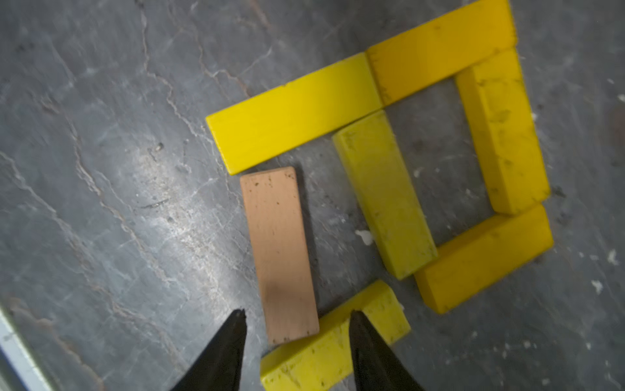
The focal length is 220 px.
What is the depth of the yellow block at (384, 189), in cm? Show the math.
True span ≈ 8.6 cm
Opposite edges: (356, 122), (417, 269)
Span in pixels = √((417 - 356)² + (269 - 122)²) = 159 px
Depth = focal length × true span / span in pixels = 220 × 8.6 / 159 = 11.9 cm
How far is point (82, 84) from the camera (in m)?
0.11
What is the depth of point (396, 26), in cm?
12.8
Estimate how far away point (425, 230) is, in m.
0.13
